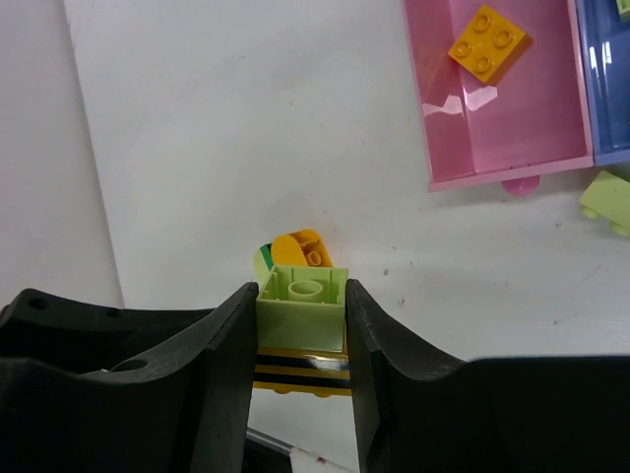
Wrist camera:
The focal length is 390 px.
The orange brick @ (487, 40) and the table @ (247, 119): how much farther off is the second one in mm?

171 mm

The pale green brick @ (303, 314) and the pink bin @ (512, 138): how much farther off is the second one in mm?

105 mm

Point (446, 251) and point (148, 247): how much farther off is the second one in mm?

290 mm

